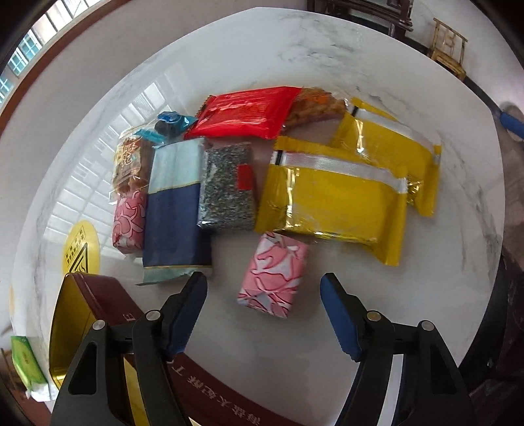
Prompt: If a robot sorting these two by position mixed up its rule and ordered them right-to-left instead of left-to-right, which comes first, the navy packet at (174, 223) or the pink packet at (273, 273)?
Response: the pink packet

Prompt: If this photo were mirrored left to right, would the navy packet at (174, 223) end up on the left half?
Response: no

